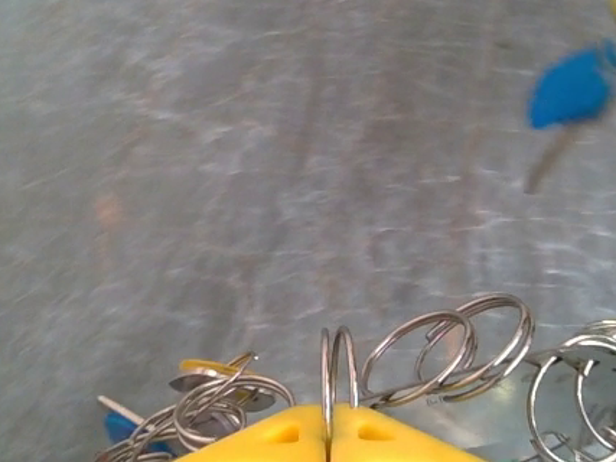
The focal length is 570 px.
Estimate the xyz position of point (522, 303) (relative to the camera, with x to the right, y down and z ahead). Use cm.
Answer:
(9.3, 3.1, 24.2)

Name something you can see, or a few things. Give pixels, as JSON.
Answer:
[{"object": "blue key", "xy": [123, 425]}, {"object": "yellow key", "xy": [214, 368]}]

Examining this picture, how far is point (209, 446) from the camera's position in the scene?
0.253 feet

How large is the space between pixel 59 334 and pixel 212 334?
6.5cm

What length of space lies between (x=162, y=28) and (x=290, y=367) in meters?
0.216

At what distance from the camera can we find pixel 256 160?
287 mm

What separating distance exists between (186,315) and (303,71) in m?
0.153

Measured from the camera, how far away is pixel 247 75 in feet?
1.034

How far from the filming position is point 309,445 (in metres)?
0.077

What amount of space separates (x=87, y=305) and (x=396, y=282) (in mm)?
136

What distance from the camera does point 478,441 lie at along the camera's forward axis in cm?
21.9

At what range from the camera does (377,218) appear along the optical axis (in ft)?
0.887

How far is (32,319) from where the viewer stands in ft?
0.803

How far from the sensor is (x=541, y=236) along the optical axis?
0.874 feet

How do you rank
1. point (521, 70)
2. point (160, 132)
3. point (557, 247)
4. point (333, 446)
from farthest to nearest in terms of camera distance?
point (521, 70), point (160, 132), point (557, 247), point (333, 446)

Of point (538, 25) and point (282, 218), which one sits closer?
point (282, 218)

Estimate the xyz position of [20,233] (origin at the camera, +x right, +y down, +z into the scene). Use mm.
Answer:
(-133, 1, 266)

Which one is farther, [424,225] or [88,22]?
[88,22]
